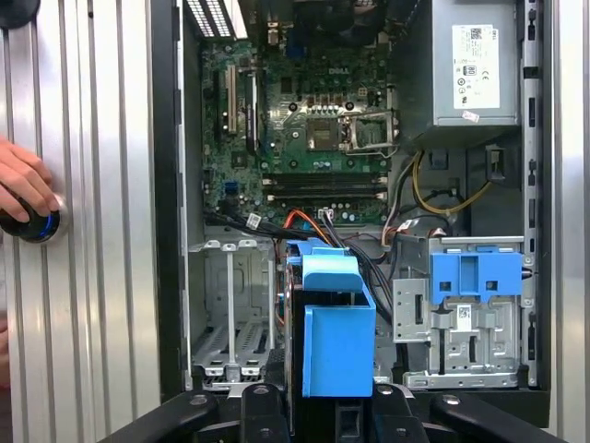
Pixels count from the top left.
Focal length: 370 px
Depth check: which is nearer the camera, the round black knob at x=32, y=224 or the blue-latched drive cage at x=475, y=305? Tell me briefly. The blue-latched drive cage is in front.
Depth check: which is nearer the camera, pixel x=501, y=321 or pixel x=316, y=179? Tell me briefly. Pixel x=501, y=321 is in front.
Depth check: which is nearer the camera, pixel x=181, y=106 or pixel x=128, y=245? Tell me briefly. Pixel x=181, y=106 is in front.
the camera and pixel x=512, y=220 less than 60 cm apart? Yes
